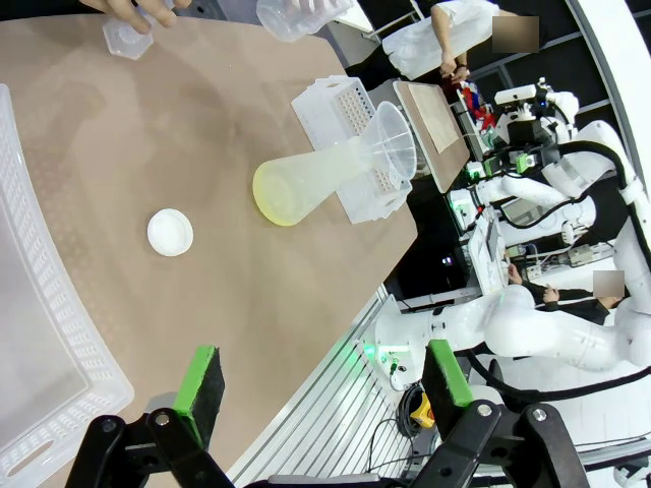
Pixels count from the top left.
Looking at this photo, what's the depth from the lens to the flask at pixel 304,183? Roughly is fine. 19 in
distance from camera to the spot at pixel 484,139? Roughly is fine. 148 in
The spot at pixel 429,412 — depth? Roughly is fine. 37 in
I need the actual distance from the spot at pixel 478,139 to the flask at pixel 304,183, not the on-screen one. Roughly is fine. 151 in
